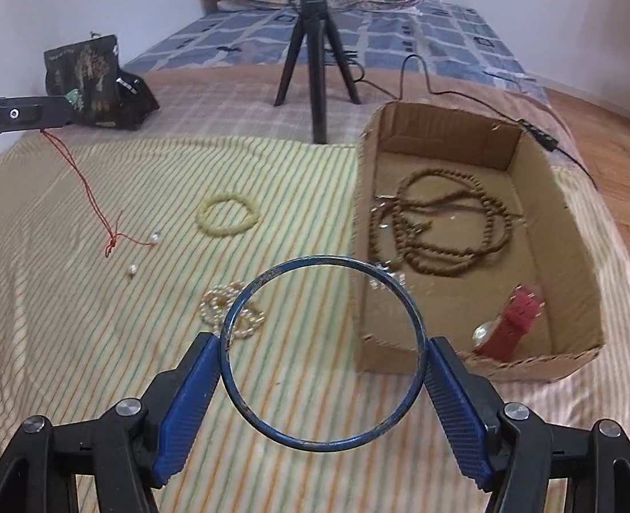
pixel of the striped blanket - (x=87, y=306)
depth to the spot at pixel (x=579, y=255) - 21.0 cm
